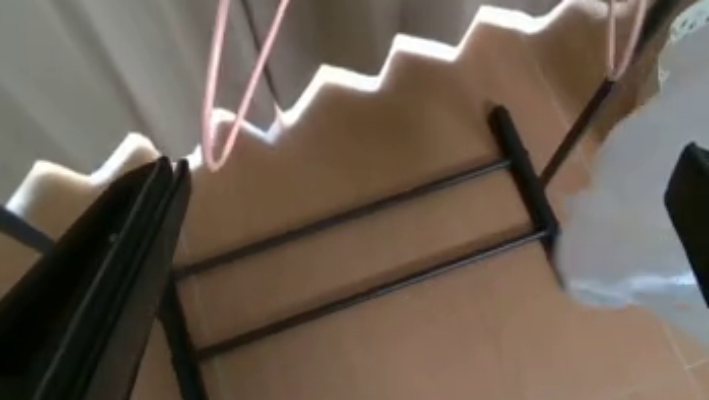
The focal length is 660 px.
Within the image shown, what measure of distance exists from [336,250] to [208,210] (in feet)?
0.900

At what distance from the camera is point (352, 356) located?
124.8cm

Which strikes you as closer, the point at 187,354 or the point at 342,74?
the point at 187,354

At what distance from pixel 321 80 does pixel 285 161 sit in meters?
0.196

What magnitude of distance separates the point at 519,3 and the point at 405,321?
71.1cm

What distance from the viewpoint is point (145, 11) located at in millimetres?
1023

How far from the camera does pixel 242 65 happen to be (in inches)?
46.58

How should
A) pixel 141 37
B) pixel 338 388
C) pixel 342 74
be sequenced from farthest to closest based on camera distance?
1. pixel 342 74
2. pixel 338 388
3. pixel 141 37

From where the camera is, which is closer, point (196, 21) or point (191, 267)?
point (196, 21)

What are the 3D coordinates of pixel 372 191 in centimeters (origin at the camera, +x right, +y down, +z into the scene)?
(3.8, -1.7, 135.6)

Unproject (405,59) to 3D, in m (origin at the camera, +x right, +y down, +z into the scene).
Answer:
(0.112, -0.308, 1.455)

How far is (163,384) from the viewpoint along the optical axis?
4.085ft

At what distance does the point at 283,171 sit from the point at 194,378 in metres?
0.442

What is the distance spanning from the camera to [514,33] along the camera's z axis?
4.810ft

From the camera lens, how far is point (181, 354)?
1.232 m

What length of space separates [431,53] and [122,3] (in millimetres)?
691

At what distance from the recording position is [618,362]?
4.022ft

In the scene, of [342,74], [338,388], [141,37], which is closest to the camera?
[141,37]

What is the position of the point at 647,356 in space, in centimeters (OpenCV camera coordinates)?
(55.3, 29.6, 122.8)

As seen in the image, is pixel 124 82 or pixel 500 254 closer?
pixel 124 82

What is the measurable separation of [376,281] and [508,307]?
0.260 metres

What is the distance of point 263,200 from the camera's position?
4.460 feet

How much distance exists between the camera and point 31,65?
103.5 centimetres
